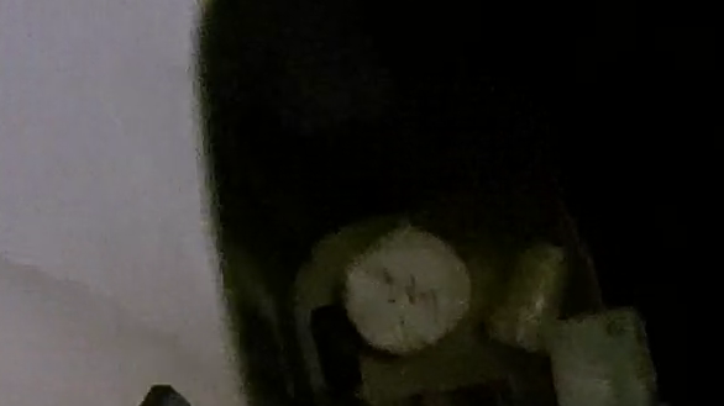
The span of the round white wad from edge to edge is 2.6 in.
Comparing the black bin with the round white wad, the nearer to the camera is the black bin.
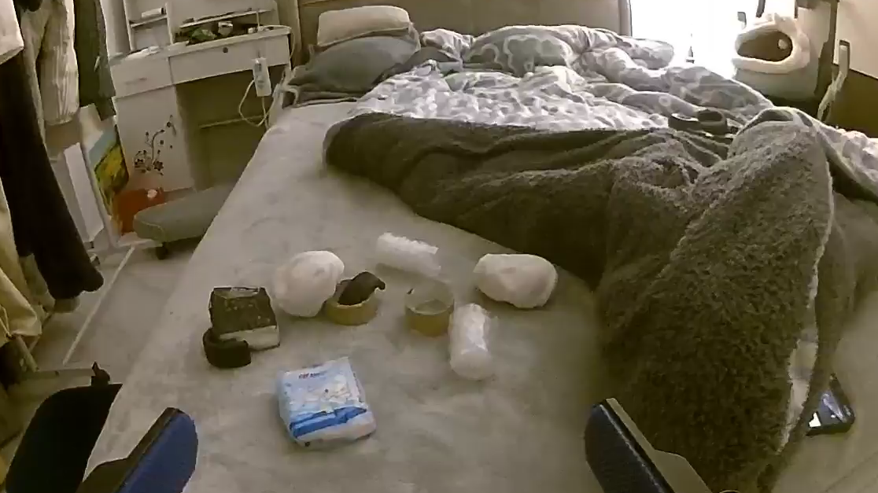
The span of the blue-and-white tissue pack from edge to edge is 2.3 in.
Comparing the blue-and-white tissue pack with the white dresser, the nearer to the camera is the blue-and-white tissue pack.
